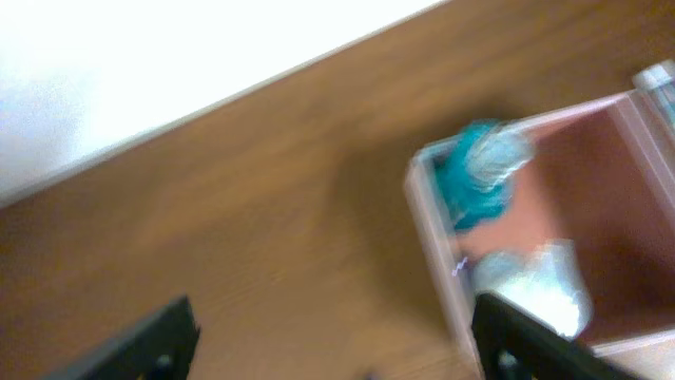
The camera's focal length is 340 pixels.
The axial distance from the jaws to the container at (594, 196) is 260 millimeters.
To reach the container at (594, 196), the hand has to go right.
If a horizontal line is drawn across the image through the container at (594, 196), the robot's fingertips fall below it.
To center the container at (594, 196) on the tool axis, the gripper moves 280 millimeters to the right and 97 millimeters down.
